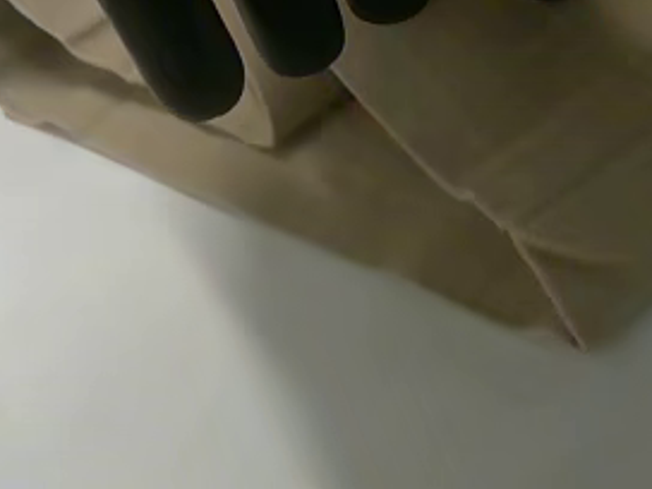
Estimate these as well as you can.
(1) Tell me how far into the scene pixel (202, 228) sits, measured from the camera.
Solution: roughly 19.9 centimetres
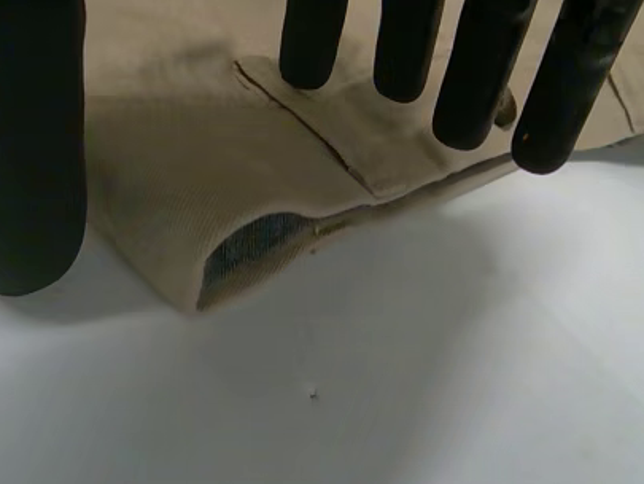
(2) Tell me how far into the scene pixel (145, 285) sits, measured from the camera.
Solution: roughly 12.7 centimetres
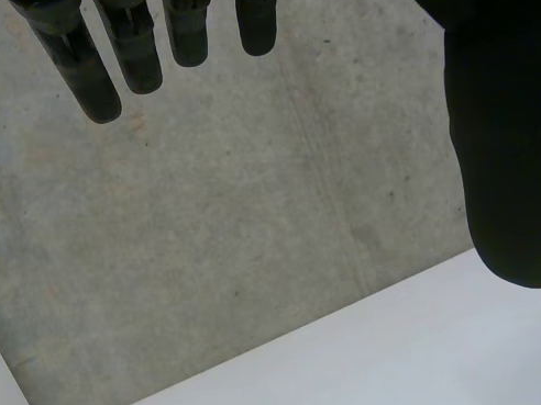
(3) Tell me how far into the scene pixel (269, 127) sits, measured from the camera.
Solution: roughly 69.2 centimetres
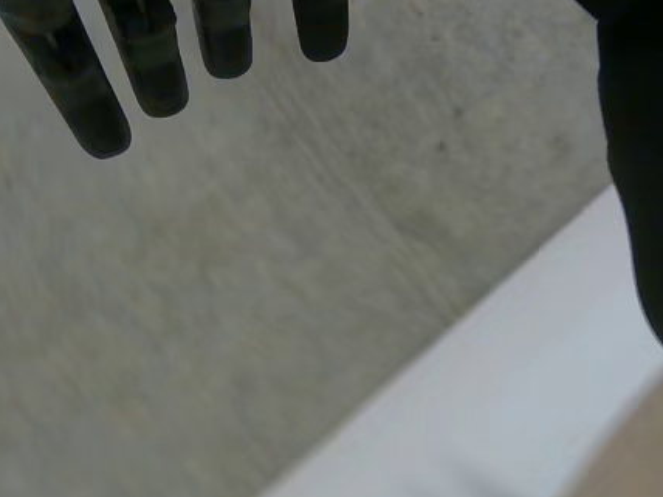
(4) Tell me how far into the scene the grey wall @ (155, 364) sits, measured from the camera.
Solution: roughly 57.0 centimetres
